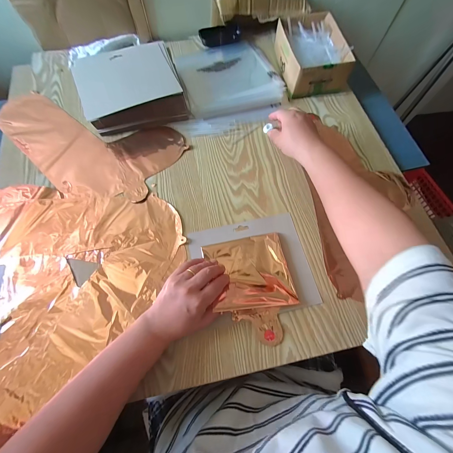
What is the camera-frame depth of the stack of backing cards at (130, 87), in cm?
49.0
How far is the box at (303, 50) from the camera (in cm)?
53.0
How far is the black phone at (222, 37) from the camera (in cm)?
58.8
